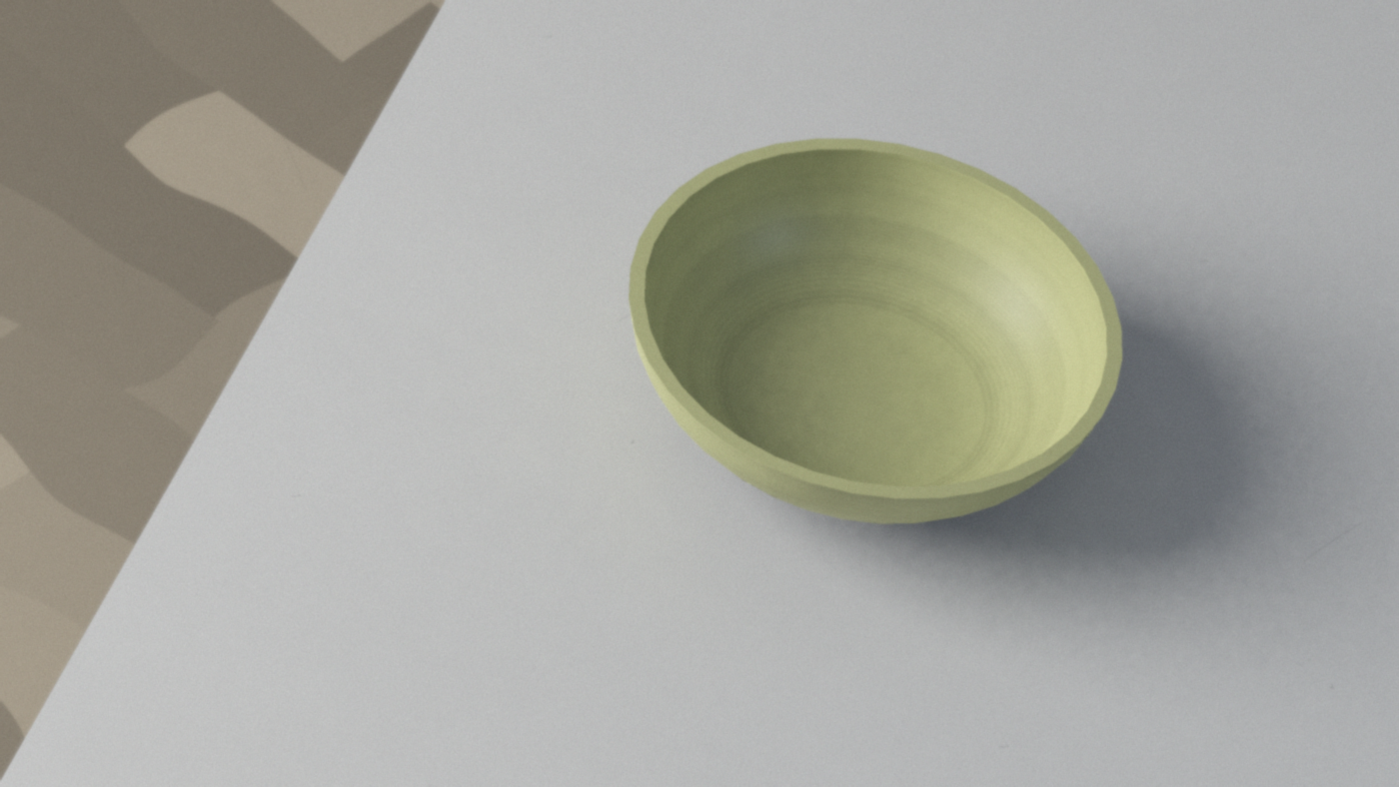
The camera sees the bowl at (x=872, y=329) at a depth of 120.1cm.
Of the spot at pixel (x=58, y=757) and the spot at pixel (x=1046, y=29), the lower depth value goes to the spot at pixel (x=58, y=757).
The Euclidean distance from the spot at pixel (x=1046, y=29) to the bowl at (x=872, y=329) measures 10.3cm.
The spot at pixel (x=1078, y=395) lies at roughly 117.6cm from the camera.
